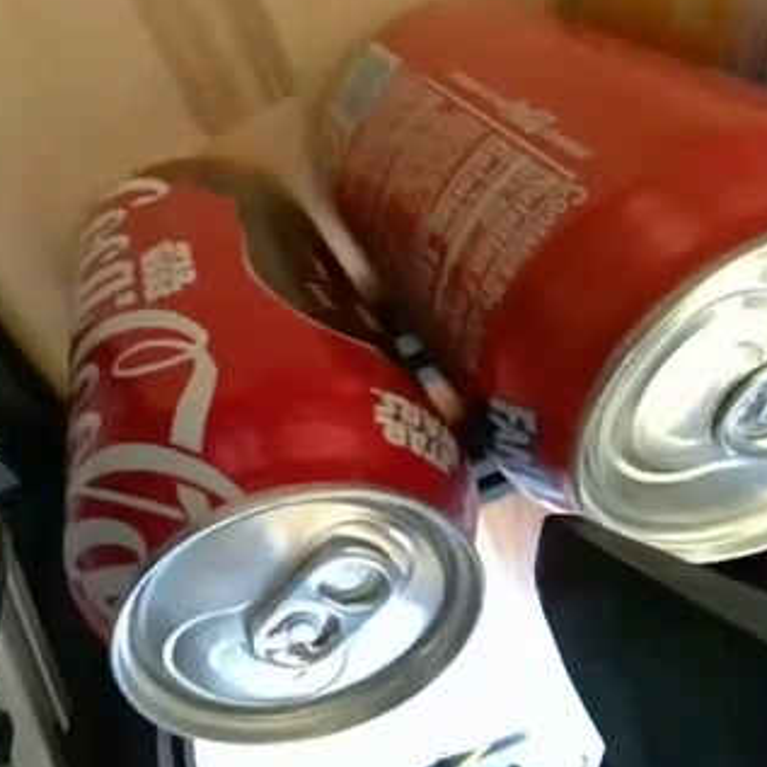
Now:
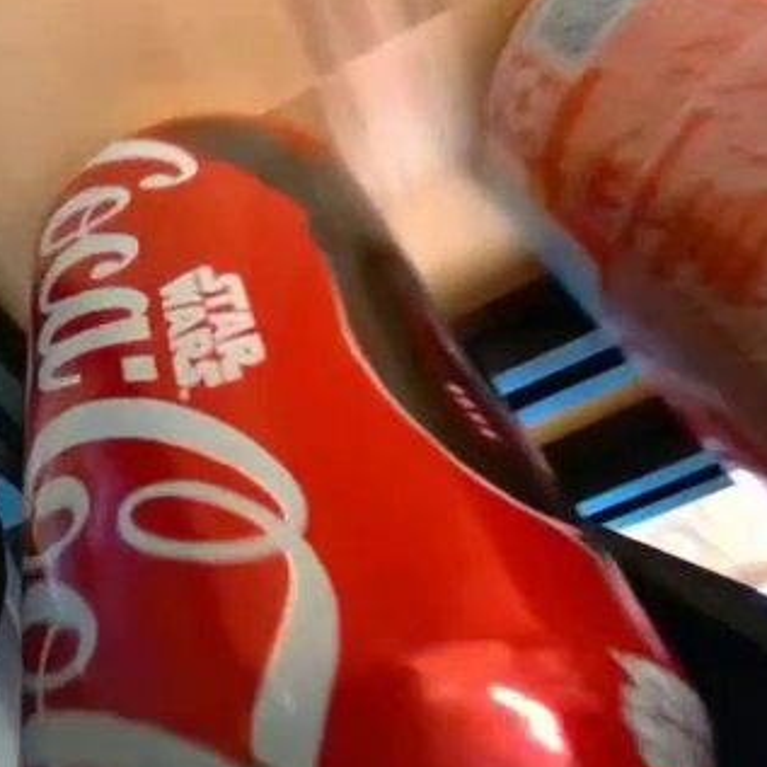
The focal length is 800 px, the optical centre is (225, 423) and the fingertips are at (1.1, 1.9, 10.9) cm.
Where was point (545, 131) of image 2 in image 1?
[339, 163]
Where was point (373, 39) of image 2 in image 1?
[254, 115]
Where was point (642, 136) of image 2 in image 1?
[377, 163]
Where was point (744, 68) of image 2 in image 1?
[417, 121]
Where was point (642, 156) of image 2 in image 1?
[376, 175]
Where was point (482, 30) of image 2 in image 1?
[314, 104]
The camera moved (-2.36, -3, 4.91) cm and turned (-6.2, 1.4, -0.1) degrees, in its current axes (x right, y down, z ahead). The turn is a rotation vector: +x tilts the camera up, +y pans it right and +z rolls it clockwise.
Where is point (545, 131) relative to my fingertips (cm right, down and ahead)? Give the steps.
Same point in image 1: (339, 163)
Lens distortion: small
Without the rotation = (339, 163) rotated by (6.2, -1.4, 0.1) degrees = (324, 65)
Disparity in x = 324 − 545 = -221 px
Pixels from centre = 324 − 225 = 99 px
Depth = (focal length × move right − pixels from centre × move ahead) ÷ disparity = (800 × (-2.36) − 99 × 4.91) ÷ (-221) = (-1888 − 486.09) ÷ (-221) = -2374.09 ÷ (-221) = 10.7 cm
Right of the camera = (x − centre x) × depth ÷ focal length = (545 − 225) × 10.7 ÷ 800 = 4.3 cm
Down from the camera = (y − centre y) × depth ÷ focal length = (131 − 423) × 10.7 ÷ 800 = -3.9 cm
From the fingertips = (right, down, depth) − fingertips = (4.3, -3.9, 10.7) − (1.1, 1.9, 10.9) = (3.2, -5.8, -0.2) cm
If I closed now, would that point be between the fingertips? no
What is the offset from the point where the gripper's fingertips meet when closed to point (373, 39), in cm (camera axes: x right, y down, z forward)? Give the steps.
Same point in image 1: (254, 115)
Lens distortion: small
Without the rotation = (254, 115) rotated by (6.2, -1.4, 0.1) degrees = (236, 11)
Disparity in x = 236 − 373 = -137 px
Pixels from centre = 236 − 225 = 11 px
Depth = (focal length × move right − pixels from centre × move ahead) ÷ disparity = (800 × (-2.36) − 11 × 4.91) ÷ (-137) = (-1888 − 54.01) ÷ (-137) = -1942.01 ÷ (-137) = 14.2 cm
Right of the camera = (x − centre x) × depth ÷ focal length = (373 − 225) × 14.2 ÷ 800 = 2.6 cm
Down from the camera = (y − centre y) × depth ÷ focal length = (39 − 423) × 14.2 ÷ 800 = -6.8 cm
From the fingertips = (right, down, depth) − fingertips = (2.6, -6.8, 14.2) − (1.1, 1.9, 10.9) = (1.5, -8.7, 3.3) cm
If I closed now, would that point be between the fingertips? no
